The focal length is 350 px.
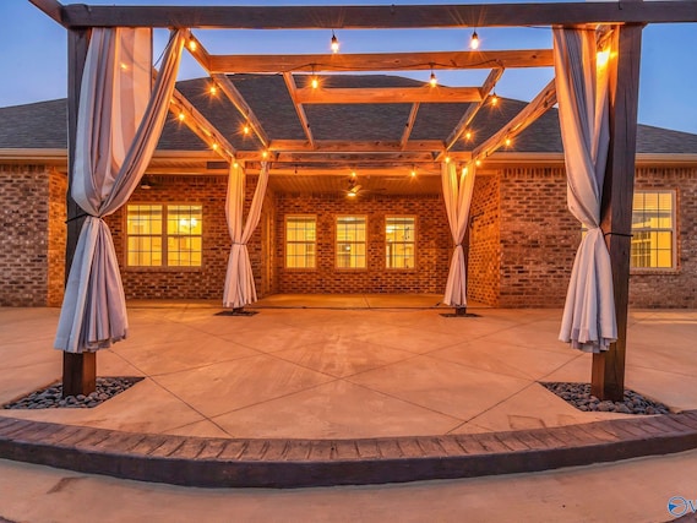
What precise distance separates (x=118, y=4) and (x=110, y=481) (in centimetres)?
328

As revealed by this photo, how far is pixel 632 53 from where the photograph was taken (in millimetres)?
2560

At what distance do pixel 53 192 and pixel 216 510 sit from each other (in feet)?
27.2

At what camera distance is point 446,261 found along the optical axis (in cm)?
1092

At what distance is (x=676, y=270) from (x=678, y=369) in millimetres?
5724

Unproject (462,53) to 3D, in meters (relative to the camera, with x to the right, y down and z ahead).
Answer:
(1.13, -2.06, 3.46)

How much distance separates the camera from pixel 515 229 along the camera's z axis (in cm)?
739

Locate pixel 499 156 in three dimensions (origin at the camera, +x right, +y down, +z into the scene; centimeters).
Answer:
(297, -207, 688)

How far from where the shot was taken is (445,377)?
9.81 feet

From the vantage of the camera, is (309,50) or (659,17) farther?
(309,50)

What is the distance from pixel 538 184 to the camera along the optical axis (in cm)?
739

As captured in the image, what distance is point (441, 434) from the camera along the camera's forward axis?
201 centimetres

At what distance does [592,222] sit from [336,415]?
2.31 metres

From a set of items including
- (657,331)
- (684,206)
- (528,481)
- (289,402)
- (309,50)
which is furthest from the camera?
(684,206)

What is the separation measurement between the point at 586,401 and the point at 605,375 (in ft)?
0.78

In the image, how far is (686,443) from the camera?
2.01 meters

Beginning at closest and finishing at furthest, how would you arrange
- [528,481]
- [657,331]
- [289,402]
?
1. [528,481]
2. [289,402]
3. [657,331]

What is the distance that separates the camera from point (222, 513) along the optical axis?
1.52 metres

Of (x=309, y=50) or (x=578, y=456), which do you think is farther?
(x=309, y=50)

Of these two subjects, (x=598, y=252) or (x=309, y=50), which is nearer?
(x=598, y=252)

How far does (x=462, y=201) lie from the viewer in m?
6.12

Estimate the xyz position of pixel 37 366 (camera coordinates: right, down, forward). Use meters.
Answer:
(-2.87, 0.97, 3.25)

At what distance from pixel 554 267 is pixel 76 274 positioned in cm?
791
